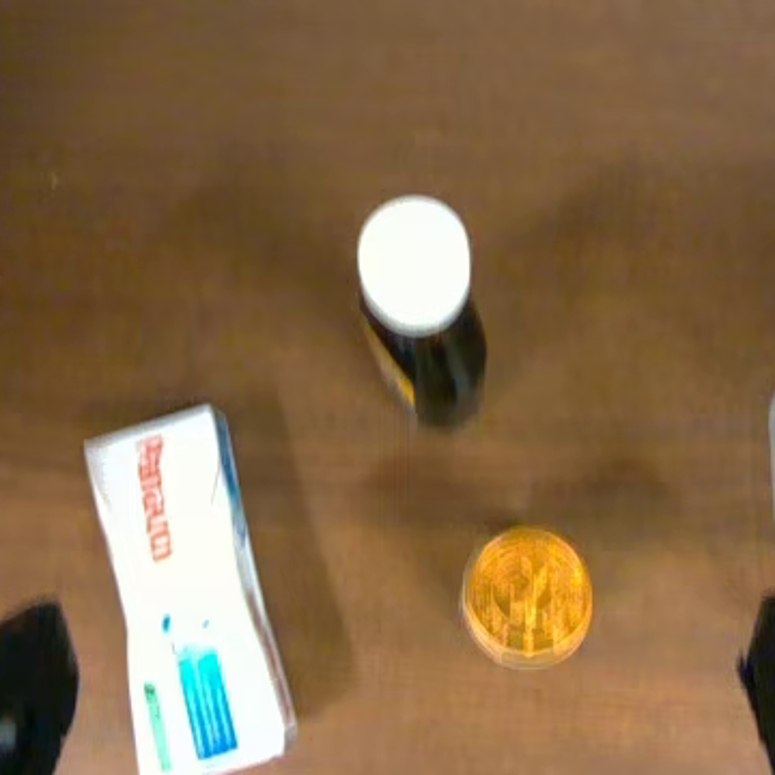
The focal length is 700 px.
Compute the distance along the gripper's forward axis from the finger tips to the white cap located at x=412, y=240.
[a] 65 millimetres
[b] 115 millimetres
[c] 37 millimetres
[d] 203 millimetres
b
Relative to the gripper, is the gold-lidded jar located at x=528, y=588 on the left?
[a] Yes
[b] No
b
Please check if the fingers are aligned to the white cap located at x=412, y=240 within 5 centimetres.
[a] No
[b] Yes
b
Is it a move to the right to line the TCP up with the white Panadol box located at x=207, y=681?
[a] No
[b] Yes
a
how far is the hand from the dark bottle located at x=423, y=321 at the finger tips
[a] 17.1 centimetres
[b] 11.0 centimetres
b
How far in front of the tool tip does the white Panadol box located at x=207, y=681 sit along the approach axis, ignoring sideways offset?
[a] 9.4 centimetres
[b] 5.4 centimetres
a
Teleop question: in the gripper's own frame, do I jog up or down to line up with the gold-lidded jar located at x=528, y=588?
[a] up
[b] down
b
